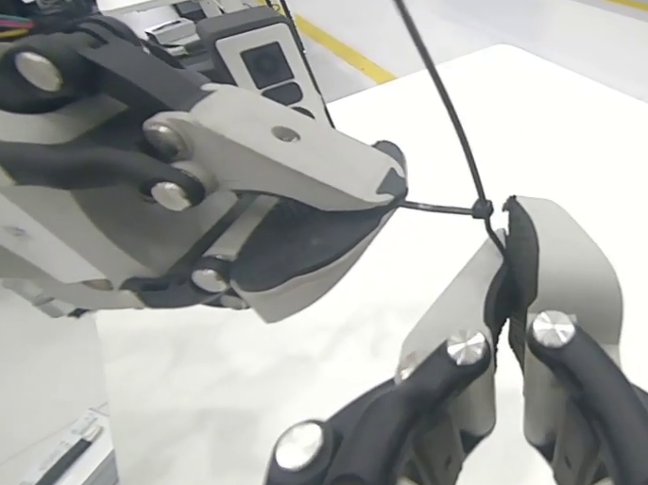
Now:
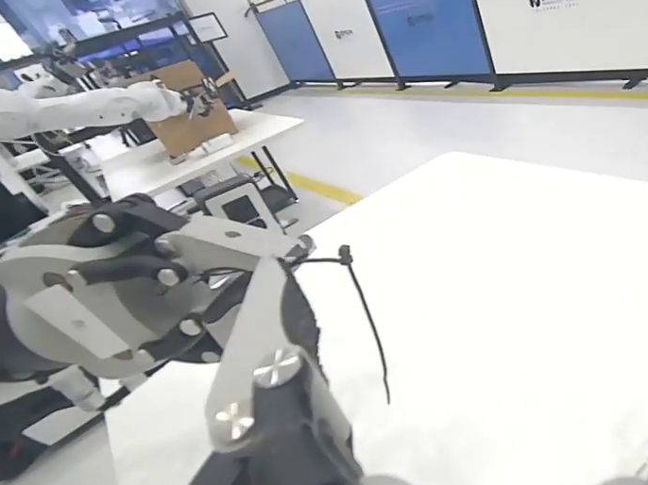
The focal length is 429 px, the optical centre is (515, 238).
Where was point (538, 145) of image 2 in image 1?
[578, 53]
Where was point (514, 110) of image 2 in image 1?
[562, 6]
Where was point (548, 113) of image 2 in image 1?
[595, 18]
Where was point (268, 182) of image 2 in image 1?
[274, 23]
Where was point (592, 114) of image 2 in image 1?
[643, 31]
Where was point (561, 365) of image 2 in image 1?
[629, 348]
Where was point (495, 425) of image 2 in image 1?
hidden
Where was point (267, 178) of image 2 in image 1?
[273, 18]
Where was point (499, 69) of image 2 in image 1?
out of view
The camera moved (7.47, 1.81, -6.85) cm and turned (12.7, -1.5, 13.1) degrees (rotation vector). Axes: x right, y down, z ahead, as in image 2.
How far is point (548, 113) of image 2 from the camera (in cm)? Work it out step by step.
Match in image 1: (595, 18)
Lens distortion: small
Corrected for the turn = (595, 18) rotated by (-12.7, 1.5, -13.1) degrees = (562, 114)
Parallax in x = 562 − 548 = 14 px
Pixels from centre = 562 − 515 = 47 px
Depth = (focal length × move right − pixels from centre × move ahead) / parallax = (429 × 7.47 − 47 × (-6.85)) / 14 = (3204.63 − (-321.95)) / 14 = 3526.58 / 14 = 251.9 cm
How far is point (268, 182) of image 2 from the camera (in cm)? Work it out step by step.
Match in image 1: (274, 23)
Lens distortion: too large to triangulate
Depth by eye ≈ 238.5 cm
